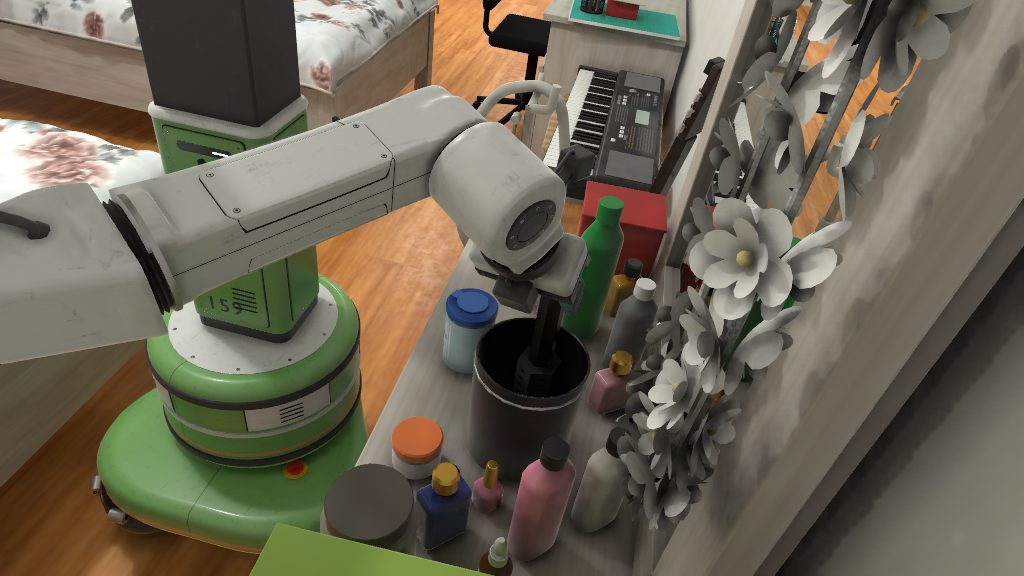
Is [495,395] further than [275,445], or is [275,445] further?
[275,445]

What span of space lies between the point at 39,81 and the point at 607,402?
2762 millimetres

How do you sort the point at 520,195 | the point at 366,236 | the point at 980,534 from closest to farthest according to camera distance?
the point at 980,534 → the point at 520,195 → the point at 366,236

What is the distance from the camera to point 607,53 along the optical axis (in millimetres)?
2381

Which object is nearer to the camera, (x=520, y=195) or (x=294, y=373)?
(x=520, y=195)

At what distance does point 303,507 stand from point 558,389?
671mm

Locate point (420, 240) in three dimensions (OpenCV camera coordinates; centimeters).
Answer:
(-34.4, -17.8, 241.2)

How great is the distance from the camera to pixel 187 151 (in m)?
0.985

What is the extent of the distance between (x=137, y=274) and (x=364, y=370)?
5.153 feet

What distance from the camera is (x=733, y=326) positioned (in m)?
0.328

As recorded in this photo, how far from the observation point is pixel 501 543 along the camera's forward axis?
0.602 metres

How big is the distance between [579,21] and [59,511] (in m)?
2.086

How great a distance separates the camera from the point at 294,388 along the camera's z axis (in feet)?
3.823

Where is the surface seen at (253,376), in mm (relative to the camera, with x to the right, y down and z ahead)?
(-462, 158, 1148)

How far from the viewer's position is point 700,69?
5.933 feet

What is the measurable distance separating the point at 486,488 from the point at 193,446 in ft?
2.588

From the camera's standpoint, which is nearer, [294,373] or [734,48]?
[734,48]

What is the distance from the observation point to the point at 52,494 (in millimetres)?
1449

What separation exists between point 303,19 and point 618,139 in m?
1.328

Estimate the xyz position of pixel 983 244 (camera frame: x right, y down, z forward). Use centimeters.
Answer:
(19.8, -1.8, 26.9)

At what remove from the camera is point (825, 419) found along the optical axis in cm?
34.3

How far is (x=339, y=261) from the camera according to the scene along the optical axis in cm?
224.8

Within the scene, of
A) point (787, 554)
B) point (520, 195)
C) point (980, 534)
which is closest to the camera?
point (980, 534)
